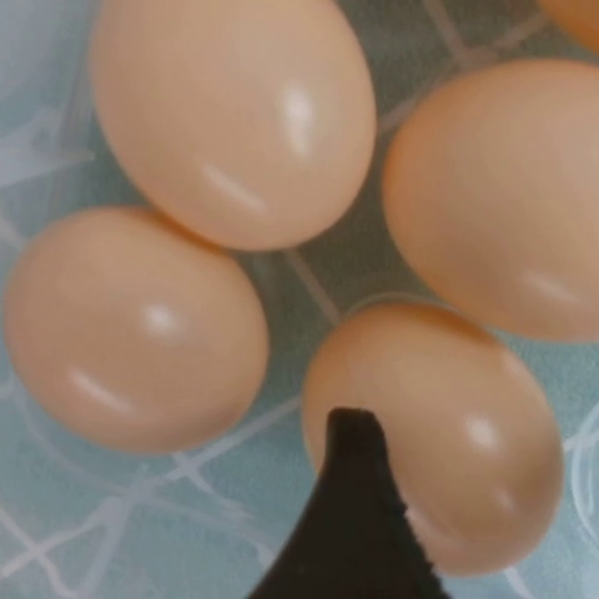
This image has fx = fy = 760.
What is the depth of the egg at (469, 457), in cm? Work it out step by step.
Actual span ~ 4.9 cm
Opposite edges: (327, 339), (549, 523)
Apparent span = sqrt((549 - 327)**2 + (523 - 339)**2) = 288 px
Depth = focal length * actual span / apparent span = 760 * 4.9 / 288 = 12.9 cm
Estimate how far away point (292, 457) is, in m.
0.175
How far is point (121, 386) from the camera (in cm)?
12.4
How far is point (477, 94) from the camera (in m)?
0.110
